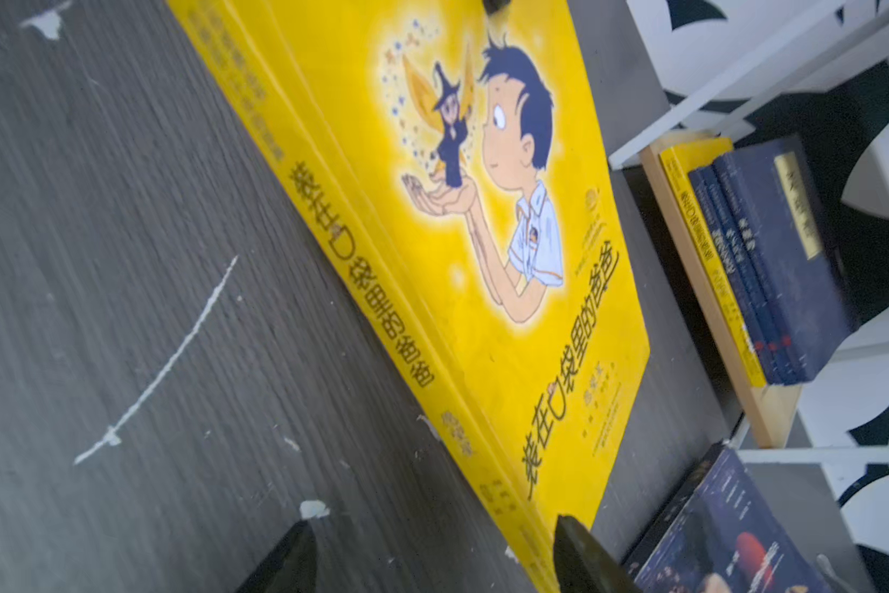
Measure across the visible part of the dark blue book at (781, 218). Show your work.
Physical size ≈ 18.2 cm
Opposite edges: (753, 145), (833, 352)
Size in the image = sqrt((833 - 753)^2 + (352 - 145)^2) = 222 px
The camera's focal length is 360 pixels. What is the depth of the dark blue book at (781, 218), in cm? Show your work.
Distance = focal length * physical size / size in the image = 360 * 18.2 / 222 = 29.5 cm
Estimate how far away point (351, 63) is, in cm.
8.4
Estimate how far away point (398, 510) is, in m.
0.158
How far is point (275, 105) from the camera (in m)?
0.074
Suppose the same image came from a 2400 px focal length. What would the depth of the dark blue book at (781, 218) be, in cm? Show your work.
Distance = focal length * physical size / size in the image = 2400 * 18.2 / 222 = 196.8 cm
